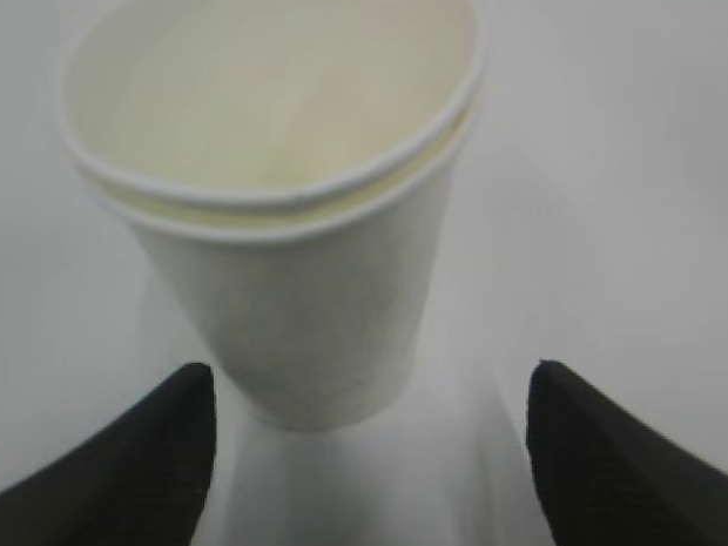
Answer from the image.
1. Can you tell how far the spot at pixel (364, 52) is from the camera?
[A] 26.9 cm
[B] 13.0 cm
B
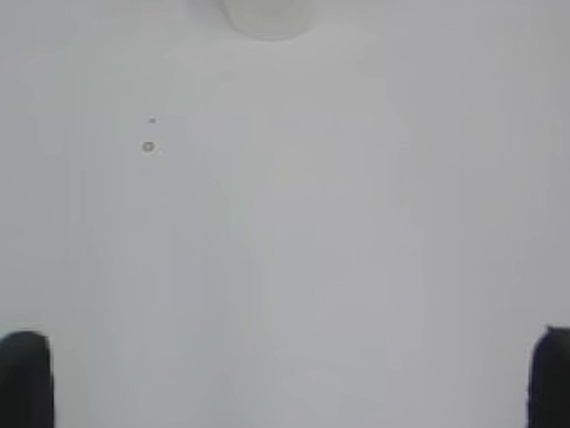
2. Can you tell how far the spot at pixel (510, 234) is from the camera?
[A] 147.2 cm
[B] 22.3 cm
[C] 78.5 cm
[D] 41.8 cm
D
